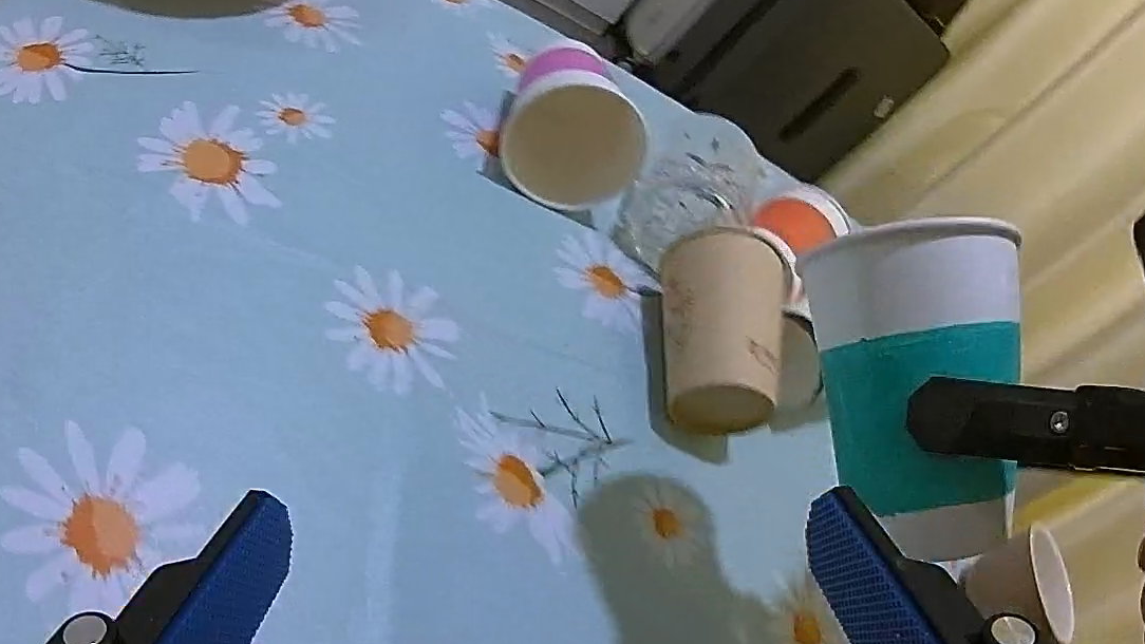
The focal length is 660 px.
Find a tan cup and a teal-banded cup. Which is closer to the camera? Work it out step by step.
Tan cup: at (724, 279), depth ≈ 30.6 cm
Teal-banded cup: at (912, 302), depth ≈ 15.2 cm
Comparison: 15.2 < 30.6
Answer: teal-banded cup
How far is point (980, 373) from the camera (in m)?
0.147
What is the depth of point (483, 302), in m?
0.284
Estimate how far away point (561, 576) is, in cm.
22.9
